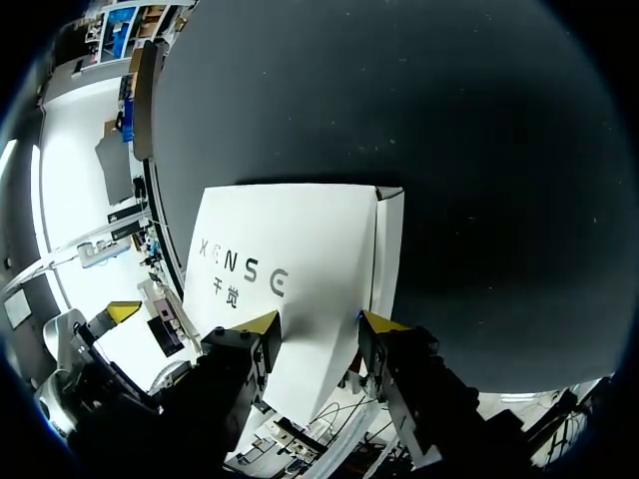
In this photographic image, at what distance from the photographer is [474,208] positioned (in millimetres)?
97

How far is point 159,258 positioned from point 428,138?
5.365 feet

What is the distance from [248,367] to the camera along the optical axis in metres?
0.063

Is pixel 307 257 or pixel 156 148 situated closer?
pixel 307 257

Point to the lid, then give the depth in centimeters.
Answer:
(285, 265), 12.5 centimeters

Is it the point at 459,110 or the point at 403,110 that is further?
the point at 403,110

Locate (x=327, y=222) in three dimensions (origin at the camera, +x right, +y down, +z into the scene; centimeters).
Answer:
(0.3, -1.0, 11.4)

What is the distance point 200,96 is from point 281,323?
1.133ft

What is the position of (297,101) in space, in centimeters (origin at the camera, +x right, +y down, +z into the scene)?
(-2.0, -11.3, 14.4)

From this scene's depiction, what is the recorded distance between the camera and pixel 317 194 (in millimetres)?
120

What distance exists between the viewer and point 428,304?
0.436ft

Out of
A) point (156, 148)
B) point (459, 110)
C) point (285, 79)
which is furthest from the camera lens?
point (156, 148)

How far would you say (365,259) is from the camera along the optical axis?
0.106 metres

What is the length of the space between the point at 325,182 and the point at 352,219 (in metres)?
0.061

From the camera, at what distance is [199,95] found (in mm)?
235

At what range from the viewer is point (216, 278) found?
172 mm

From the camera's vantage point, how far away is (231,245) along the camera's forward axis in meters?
0.163

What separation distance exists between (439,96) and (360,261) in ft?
0.353
